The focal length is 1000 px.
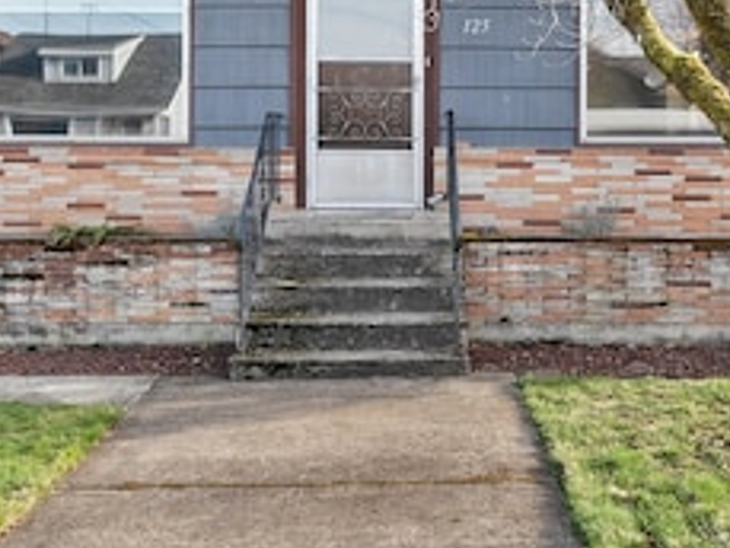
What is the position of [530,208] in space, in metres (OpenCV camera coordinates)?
(1.35, -0.55, 8.04)

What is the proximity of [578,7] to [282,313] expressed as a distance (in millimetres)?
3279

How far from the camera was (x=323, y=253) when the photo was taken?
7.37 metres

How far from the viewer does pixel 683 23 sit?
24.7 feet

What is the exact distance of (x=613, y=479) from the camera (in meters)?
4.50

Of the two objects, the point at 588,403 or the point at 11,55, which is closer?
the point at 588,403

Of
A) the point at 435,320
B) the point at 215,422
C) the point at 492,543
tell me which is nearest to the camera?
the point at 492,543

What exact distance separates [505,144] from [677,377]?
249cm

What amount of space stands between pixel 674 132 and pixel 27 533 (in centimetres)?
572

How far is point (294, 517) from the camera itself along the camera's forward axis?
4.31m

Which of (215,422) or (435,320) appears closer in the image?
(215,422)

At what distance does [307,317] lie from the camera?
22.5 ft

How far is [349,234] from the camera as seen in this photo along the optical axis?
24.7ft

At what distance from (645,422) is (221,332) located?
336 cm

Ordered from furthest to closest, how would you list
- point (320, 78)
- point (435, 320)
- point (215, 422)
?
point (320, 78) > point (435, 320) > point (215, 422)

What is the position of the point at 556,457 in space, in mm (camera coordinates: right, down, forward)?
(911, 842, 4821)

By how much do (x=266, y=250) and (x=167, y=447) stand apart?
2394mm

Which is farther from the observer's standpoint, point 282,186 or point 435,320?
point 282,186

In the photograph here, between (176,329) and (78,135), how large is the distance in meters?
1.94

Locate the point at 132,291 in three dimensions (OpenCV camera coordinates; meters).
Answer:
(-1.68, 0.09, 7.54)

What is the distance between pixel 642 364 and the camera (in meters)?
6.81

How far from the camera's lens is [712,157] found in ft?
25.8

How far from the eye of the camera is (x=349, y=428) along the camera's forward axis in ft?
17.9
